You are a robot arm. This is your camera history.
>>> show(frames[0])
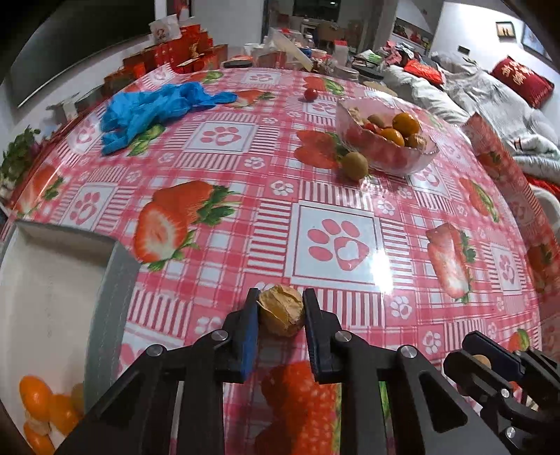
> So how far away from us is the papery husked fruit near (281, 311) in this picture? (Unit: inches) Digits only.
4.0
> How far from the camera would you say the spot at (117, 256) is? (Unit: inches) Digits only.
4.0
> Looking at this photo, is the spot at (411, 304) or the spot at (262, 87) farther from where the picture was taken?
spot at (262, 87)
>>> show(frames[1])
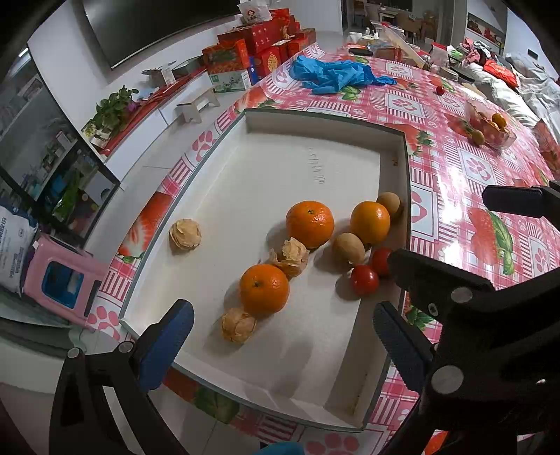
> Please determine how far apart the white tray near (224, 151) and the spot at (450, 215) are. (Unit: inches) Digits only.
10.6
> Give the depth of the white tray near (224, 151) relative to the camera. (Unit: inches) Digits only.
9.4
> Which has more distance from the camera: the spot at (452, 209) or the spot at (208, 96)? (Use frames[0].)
spot at (208, 96)
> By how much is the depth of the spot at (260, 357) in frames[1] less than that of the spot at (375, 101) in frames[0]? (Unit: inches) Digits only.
2.9
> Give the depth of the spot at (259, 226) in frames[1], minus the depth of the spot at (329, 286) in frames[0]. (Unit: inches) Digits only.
2.4
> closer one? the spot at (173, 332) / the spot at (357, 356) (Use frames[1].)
spot at (173, 332)
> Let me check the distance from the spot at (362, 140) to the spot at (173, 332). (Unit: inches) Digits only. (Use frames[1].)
10.4
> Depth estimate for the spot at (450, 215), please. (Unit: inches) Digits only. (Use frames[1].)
7.2
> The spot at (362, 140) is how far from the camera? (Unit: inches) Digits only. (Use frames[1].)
9.1
